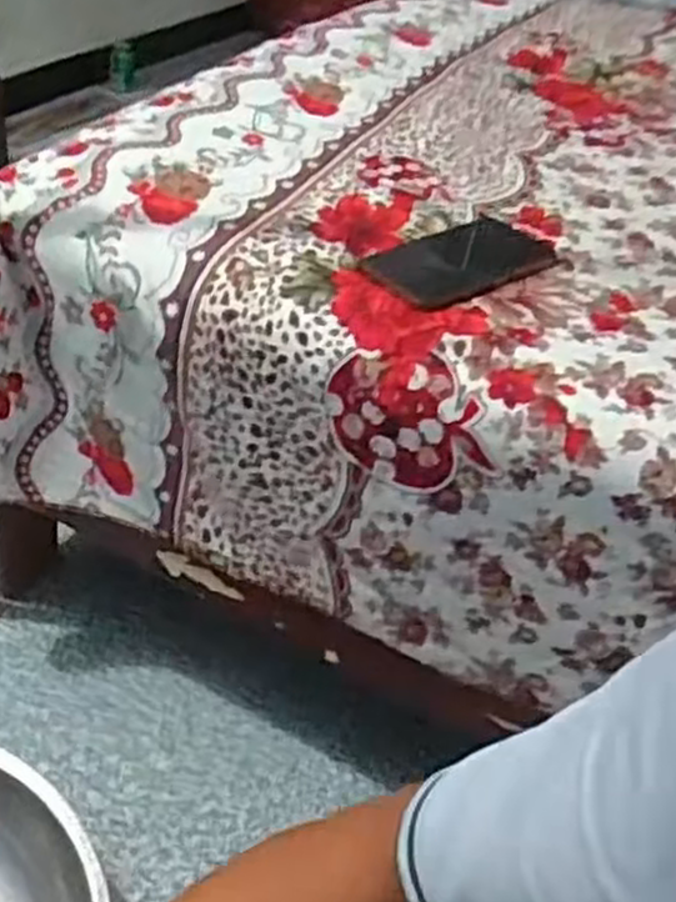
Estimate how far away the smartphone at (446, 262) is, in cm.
78.7
